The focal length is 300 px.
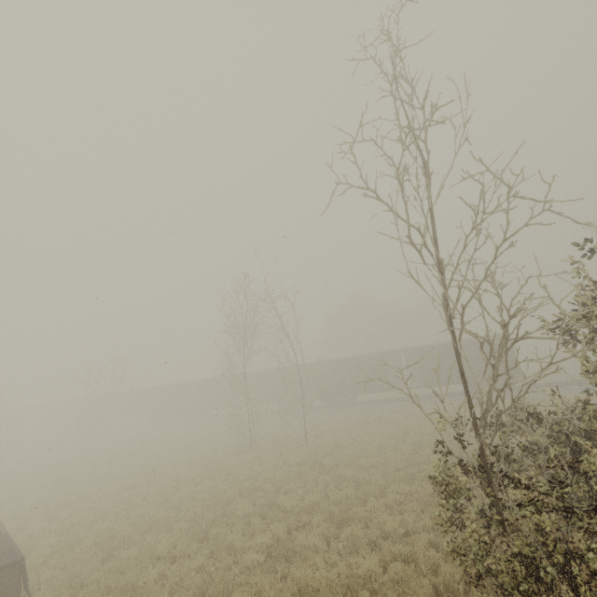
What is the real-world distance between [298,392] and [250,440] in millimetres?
11810

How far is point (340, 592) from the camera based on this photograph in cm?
698

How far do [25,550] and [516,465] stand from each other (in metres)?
17.0

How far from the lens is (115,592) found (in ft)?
26.3

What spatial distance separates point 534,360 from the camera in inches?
219

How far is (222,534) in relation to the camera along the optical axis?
1007cm

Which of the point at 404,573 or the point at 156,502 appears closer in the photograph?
the point at 404,573

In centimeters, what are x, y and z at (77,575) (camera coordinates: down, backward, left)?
(856, -924, 683)

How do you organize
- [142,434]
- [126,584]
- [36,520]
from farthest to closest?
[142,434], [36,520], [126,584]

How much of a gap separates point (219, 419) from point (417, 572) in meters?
32.6

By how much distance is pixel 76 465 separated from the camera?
79.7 ft

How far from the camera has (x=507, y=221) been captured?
15.6ft

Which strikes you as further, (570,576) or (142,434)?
(142,434)

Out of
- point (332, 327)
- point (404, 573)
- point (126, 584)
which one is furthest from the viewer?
point (332, 327)

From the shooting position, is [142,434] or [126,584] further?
[142,434]

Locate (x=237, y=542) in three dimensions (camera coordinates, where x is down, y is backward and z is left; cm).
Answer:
(746, -913, 187)

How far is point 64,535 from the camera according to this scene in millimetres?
11789

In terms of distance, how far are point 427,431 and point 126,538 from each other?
1619 centimetres

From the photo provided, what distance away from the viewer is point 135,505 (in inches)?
544

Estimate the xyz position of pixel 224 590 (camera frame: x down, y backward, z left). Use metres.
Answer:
(7.28, -7.45, 1.85)

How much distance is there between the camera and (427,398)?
28.2 m
